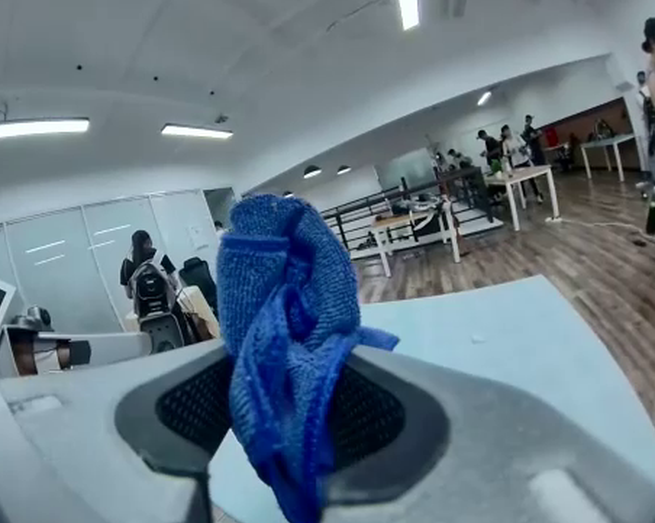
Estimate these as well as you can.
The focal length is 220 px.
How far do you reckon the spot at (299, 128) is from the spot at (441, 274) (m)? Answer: 3.502 m
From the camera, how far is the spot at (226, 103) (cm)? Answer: 296.1 cm
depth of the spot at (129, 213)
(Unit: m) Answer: 2.376 m
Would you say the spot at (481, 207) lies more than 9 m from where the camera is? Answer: no
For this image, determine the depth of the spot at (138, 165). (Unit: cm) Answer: 250.7 cm
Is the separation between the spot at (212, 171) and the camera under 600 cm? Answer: yes
